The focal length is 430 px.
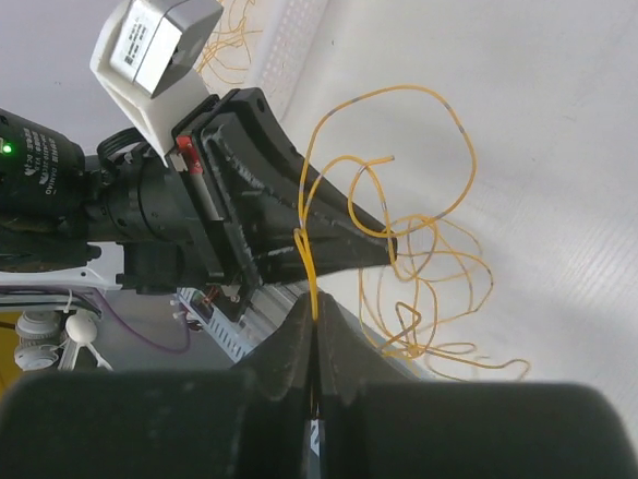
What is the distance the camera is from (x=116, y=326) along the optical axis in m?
0.799

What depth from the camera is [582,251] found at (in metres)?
0.353

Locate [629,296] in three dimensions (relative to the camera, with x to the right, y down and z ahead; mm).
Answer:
(244, 44, 330)

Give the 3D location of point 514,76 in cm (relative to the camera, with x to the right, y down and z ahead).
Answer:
(18.3, -15.2, 40.0)

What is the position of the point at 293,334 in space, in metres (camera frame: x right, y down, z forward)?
(-0.006, 0.022, 0.100)

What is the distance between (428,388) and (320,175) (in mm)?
225

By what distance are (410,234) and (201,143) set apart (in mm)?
293

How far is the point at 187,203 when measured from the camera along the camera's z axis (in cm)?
21.9

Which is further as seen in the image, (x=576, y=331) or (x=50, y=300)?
(x=50, y=300)

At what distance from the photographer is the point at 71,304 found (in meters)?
0.822

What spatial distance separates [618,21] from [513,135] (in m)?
0.115

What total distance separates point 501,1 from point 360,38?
160 mm

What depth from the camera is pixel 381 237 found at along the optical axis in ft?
0.802

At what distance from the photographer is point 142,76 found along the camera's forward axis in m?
0.191

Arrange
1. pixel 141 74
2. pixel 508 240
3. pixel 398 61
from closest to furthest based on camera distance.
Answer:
pixel 141 74 → pixel 508 240 → pixel 398 61

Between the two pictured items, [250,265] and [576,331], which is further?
[576,331]

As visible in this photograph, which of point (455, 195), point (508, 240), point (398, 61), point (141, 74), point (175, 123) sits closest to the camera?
point (141, 74)

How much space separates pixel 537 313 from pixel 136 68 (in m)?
0.354

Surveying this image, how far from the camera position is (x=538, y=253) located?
14.69 inches

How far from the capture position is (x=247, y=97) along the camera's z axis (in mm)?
228

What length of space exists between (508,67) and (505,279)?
201mm

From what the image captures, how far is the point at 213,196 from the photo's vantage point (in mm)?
217

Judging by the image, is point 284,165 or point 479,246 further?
point 479,246
